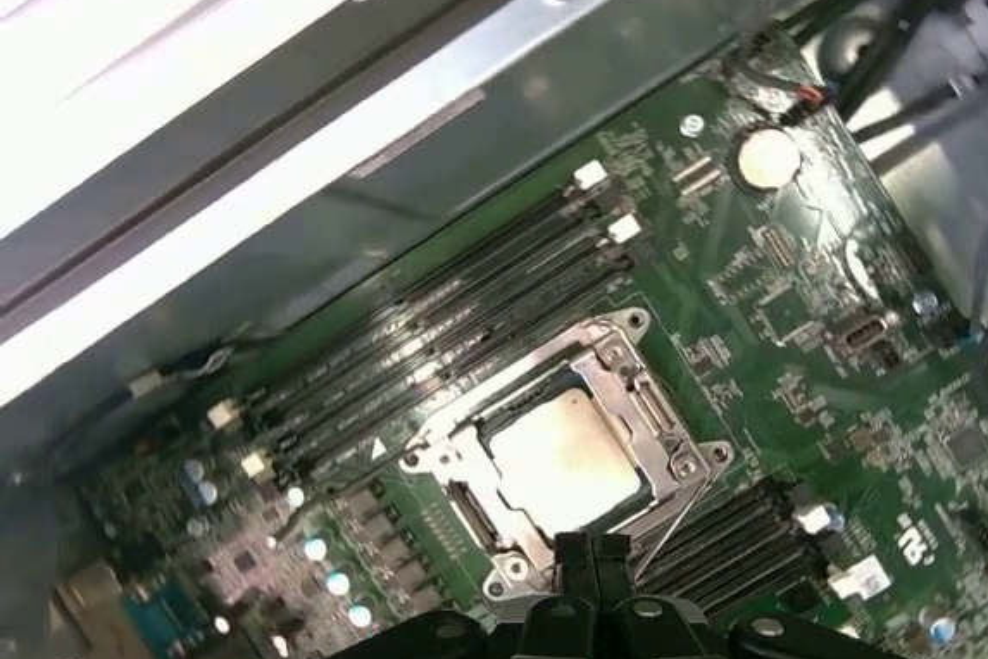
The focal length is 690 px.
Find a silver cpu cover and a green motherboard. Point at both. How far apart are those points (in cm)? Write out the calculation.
Silver cpu cover: at (569, 440), depth ≈ 23.5 cm
Green motherboard: at (273, 516), depth ≈ 24.9 cm
Offset across the image ≈ 11.2 cm
Depth offset = 24.9 - 23.5 = 1.4 cm
Distance = √(offset across the image² + depth offset²) = √(11.2² + 1.4²) = 11.3 cm
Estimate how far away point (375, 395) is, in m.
0.24
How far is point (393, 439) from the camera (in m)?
0.24
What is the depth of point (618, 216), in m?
0.23
